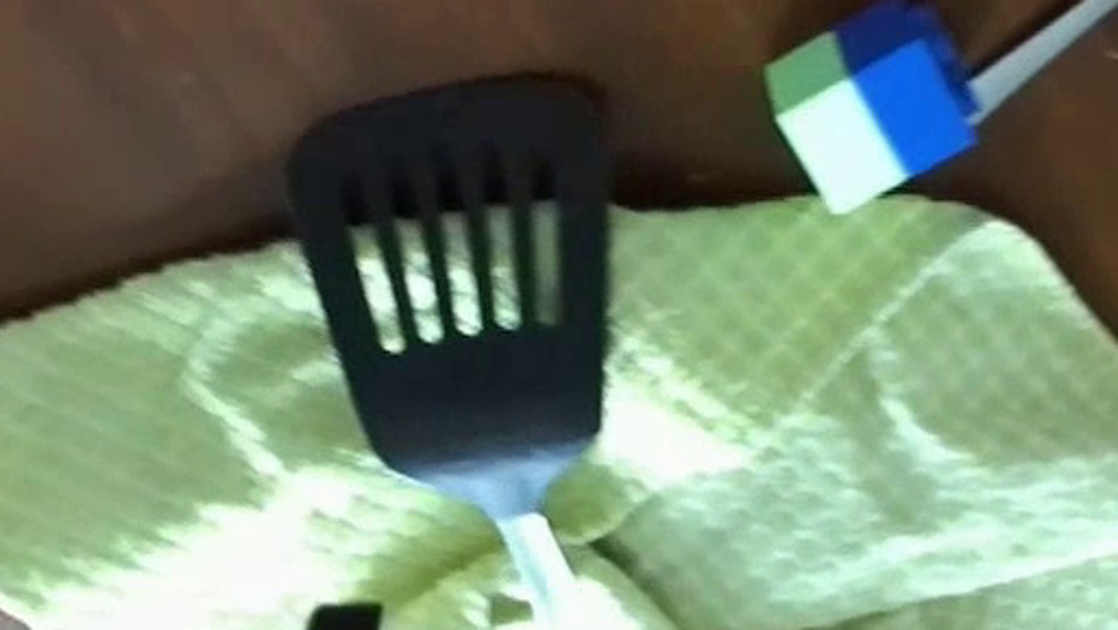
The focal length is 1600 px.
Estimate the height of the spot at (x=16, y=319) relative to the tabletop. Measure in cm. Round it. 0 cm
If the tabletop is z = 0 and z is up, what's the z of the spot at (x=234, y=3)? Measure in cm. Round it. 0 cm
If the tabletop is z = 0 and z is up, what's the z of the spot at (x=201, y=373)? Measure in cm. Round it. 3 cm
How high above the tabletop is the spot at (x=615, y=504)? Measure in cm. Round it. 2 cm
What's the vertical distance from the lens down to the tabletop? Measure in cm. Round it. 40 cm
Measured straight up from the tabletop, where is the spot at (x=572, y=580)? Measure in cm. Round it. 3 cm
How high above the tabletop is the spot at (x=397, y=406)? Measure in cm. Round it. 4 cm
